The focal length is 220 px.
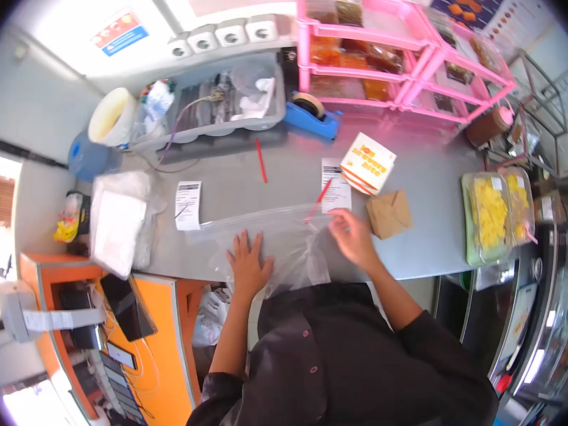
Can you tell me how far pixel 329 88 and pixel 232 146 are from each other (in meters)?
0.37

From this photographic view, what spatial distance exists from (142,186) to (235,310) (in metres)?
0.50

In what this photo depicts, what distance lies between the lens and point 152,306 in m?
0.57

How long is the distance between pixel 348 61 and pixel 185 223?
0.65m

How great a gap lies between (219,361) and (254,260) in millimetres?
265

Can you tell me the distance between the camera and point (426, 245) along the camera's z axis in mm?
566

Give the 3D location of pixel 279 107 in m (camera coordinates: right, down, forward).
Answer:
(-0.013, -0.274, 0.523)

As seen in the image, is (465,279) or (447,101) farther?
(465,279)

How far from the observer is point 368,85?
1.895ft

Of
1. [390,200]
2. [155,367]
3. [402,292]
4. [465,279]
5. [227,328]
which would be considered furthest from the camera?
[465,279]

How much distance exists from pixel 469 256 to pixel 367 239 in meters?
0.45

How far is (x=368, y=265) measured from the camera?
392 millimetres

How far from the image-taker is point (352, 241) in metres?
0.41

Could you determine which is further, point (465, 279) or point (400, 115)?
point (465, 279)

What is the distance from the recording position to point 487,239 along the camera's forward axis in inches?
19.84

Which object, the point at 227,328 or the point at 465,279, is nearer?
the point at 227,328

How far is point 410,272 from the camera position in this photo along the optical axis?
1.740 ft

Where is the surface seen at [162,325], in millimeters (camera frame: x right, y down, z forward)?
(-392, 359, 556)

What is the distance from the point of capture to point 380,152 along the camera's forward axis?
1.574ft

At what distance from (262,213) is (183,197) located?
0.25 metres

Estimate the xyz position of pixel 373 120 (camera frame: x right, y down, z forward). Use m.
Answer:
(0.307, -0.317, 0.654)

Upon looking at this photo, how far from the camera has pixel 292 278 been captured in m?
0.56

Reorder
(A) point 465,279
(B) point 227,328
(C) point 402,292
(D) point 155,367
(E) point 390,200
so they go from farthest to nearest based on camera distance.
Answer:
(A) point 465,279 > (D) point 155,367 > (E) point 390,200 > (B) point 227,328 > (C) point 402,292
